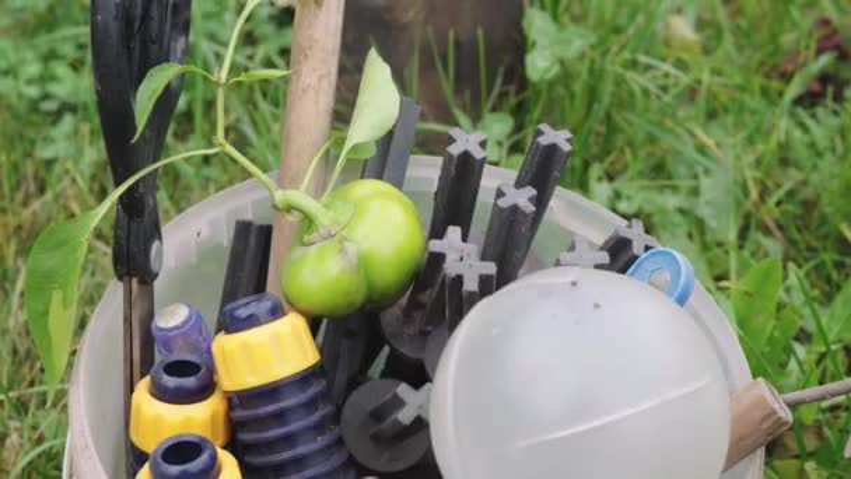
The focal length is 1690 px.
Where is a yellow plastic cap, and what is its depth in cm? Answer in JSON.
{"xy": [263, 353], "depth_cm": 69.9}
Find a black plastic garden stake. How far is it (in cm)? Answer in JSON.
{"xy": [363, 328], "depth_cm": 79.8}
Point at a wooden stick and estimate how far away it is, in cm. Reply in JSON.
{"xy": [755, 420], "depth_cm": 71.1}
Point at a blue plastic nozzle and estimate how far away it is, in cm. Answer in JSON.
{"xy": [182, 332], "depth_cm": 73.8}
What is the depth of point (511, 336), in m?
0.64
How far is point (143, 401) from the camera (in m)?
0.71
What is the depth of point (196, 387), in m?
0.72
